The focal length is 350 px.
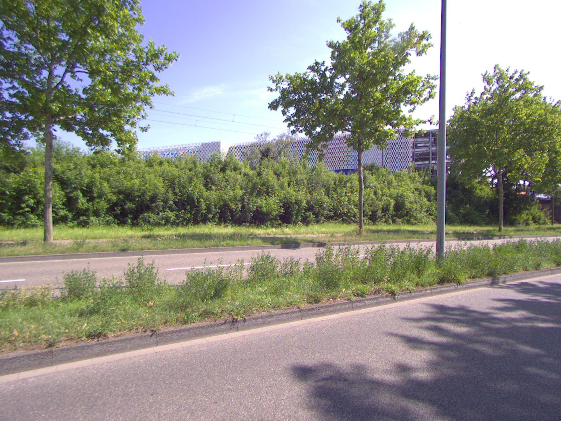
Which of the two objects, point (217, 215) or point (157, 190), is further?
point (217, 215)

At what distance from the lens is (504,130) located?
3030 cm

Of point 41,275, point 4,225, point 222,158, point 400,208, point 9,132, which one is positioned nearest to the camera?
point 41,275

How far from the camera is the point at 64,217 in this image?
21.3 m

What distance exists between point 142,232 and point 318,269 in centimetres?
1404

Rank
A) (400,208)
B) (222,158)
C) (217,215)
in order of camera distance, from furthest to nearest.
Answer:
(400,208) → (222,158) → (217,215)

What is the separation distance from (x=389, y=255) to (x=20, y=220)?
2095cm

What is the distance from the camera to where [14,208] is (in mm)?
19517

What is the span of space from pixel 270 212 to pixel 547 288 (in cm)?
2191

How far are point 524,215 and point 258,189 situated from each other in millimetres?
44827

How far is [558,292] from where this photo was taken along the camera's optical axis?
6.83 m

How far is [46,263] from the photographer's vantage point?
855cm

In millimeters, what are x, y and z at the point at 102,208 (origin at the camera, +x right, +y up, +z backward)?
(-12197, 128, -22992)

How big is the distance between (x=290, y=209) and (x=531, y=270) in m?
21.0

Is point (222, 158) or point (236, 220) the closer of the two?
point (236, 220)

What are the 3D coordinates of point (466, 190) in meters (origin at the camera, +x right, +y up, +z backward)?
(27.00, 2.80, -51.89)

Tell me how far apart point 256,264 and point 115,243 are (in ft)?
23.7

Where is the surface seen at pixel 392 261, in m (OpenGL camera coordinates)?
(2.14, -0.95, -6.75)

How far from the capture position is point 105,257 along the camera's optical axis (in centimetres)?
999

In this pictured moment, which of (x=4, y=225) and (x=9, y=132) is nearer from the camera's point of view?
(x=9, y=132)

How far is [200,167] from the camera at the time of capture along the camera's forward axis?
29402mm

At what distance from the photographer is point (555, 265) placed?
32.0ft

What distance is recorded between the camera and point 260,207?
27.6 meters
